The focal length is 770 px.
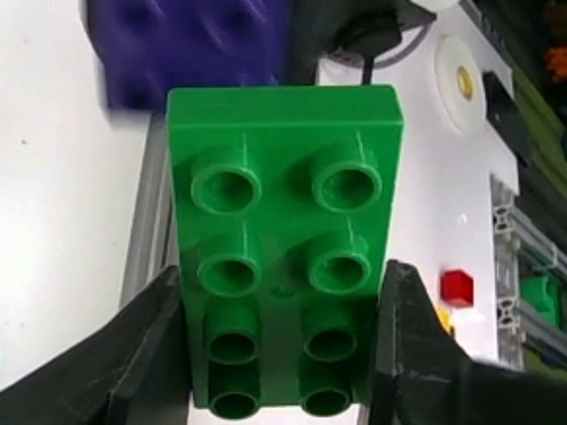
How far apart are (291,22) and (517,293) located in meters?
0.870

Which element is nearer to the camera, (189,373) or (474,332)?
(189,373)

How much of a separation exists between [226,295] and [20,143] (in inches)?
12.85

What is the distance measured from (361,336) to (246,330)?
2.0cm

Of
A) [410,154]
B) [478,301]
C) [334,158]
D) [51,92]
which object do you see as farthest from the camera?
[478,301]

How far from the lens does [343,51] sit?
53.5 cm

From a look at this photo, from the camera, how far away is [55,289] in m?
0.410

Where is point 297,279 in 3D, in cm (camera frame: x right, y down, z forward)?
(0.2, 1.0, 12.0)

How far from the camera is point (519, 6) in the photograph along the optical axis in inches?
164.25

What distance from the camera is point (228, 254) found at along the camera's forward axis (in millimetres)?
110

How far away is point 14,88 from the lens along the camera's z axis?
41.3cm

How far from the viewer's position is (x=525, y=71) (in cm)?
404.0

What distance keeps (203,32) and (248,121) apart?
0.108 feet

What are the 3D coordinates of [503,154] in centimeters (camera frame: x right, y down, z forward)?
(29.3, -7.7, 102.2)

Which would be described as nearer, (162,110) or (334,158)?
(334,158)

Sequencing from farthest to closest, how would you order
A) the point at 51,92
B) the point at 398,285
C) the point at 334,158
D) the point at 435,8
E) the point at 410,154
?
1. the point at 410,154
2. the point at 435,8
3. the point at 51,92
4. the point at 398,285
5. the point at 334,158

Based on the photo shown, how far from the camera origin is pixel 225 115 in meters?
0.103

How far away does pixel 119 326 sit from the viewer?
0.373 ft

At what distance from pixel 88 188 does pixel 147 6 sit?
331 millimetres

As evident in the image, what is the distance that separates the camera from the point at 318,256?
11.2cm

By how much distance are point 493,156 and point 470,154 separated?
82 millimetres

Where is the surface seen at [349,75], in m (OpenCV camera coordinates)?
(0.052, -0.109, 0.606)

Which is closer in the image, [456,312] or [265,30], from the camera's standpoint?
[265,30]
